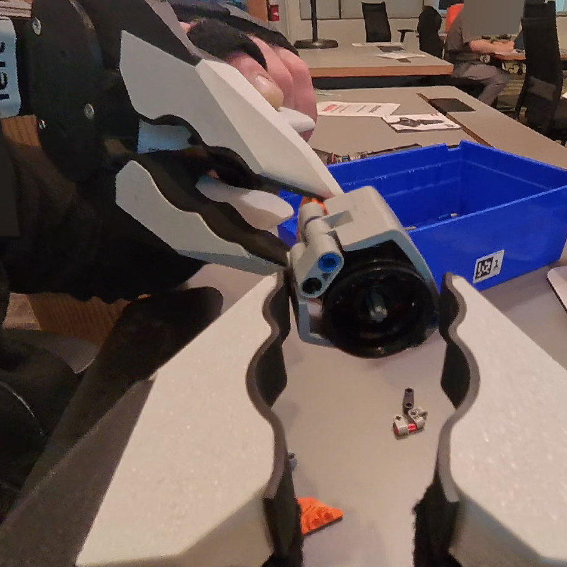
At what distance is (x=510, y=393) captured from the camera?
0.082 meters

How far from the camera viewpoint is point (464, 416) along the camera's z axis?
0.078 metres

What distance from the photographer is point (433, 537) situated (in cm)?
25.4

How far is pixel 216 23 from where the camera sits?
205 mm

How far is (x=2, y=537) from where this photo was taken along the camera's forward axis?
0.069 meters

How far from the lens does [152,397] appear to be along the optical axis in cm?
9.1

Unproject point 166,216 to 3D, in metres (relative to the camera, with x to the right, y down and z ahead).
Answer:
(-0.043, -0.025, 0.206)

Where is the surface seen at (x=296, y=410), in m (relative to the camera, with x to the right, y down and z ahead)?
(0.015, 0.102, 0.376)

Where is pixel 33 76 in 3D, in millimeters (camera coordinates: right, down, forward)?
(-102, -87, 237)

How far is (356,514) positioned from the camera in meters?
0.288

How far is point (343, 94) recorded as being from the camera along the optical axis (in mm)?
1812

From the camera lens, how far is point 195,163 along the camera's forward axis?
23.3 centimetres
